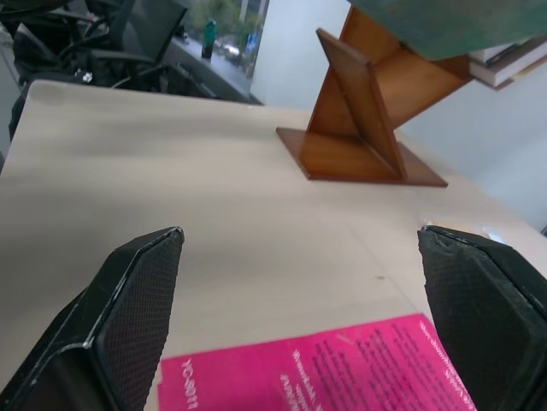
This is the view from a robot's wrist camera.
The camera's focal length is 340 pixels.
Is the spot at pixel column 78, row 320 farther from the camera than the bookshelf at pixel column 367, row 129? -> no
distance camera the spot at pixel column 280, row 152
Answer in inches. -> The spot at pixel column 280, row 152 sits about 21.1 inches away.
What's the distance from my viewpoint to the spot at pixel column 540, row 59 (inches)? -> Roughly 16.9 inches from the viewpoint.
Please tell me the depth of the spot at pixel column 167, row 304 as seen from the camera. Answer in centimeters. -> Looks like 8.9 centimeters.
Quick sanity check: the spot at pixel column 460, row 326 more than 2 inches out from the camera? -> yes
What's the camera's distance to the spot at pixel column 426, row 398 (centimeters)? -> It's 23.1 centimeters away.
